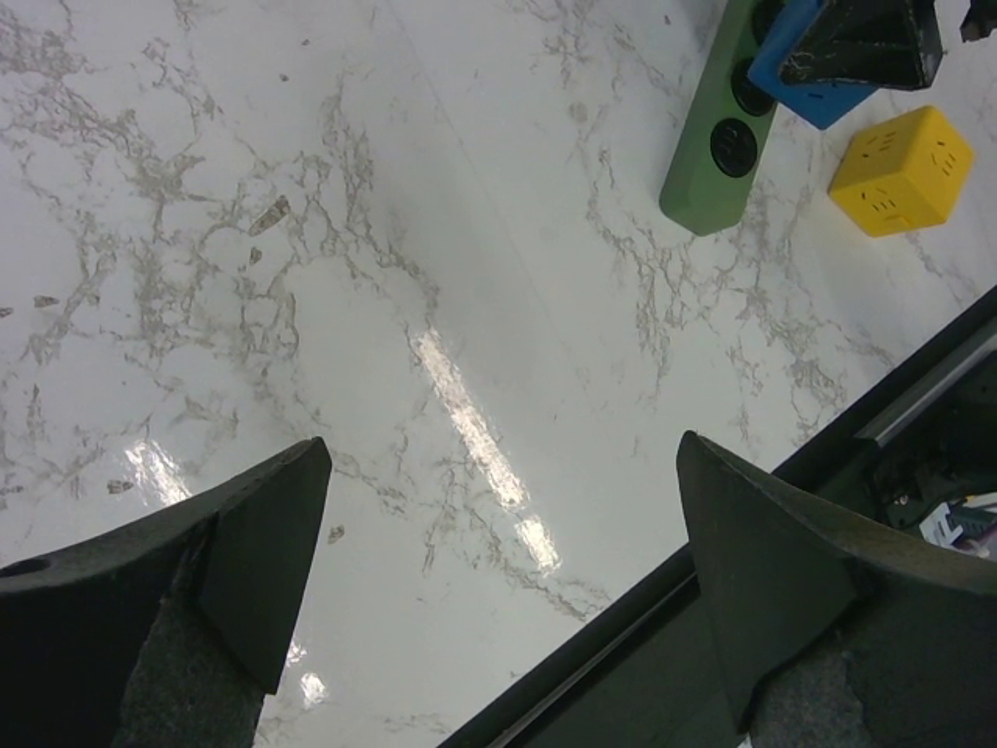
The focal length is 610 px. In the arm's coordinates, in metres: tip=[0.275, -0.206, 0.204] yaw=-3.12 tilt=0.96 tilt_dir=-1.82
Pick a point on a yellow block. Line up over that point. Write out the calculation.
Yellow block: pixel (905, 167)
Where the gripper would land: (375, 422)
Error right in the image ≈ 0.340 m
Error up in the image ≈ 0.165 m
Image right, in the arm's axes = (cos(yaw), sin(yaw)) = (cos(-3.12), sin(-3.12)) = (-1.000, -0.022)
Image up, in the arm's axes = (-sin(yaw), cos(yaw)) = (0.022, -1.000)
Move = error right × image right + error up × image up = 0.340 × (-1.000, -0.022) + 0.165 × (0.022, -1.000) = (-0.336, -0.172) m
Goal = tip + move = (0.275, -0.206) + (-0.336, -0.172) = (-0.061, -0.378) m
Length of the move = √((-0.336)² + (-0.172)²) = 0.377 m
Already lined up (within 0.02 m)? 0.377 ≥ 0.02, so no
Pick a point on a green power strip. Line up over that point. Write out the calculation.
Green power strip: pixel (711, 175)
Where the gripper would land: (375, 422)
Error right in the image ≈ 0.200 m
Error up in the image ≈ 0.150 m
Image right, in the arm's axes = (cos(yaw), sin(yaw)) = (cos(-3.12), sin(-3.12)) = (-1.000, -0.022)
Image up, in the arm's axes = (-sin(yaw), cos(yaw)) = (0.022, -1.000)
Move = error right × image right + error up × image up = 0.200 × (-1.000, -0.022) + 0.150 × (0.022, -1.000) = (-0.197, -0.154) m
Goal = tip + move = (0.275, -0.206) + (-0.197, -0.154) = (0.078, -0.360) m
Length of the move = √((-0.197)² + (-0.154)²) = 0.250 m
Already lined up (within 0.02 m)? 0.250 ≥ 0.02, so no
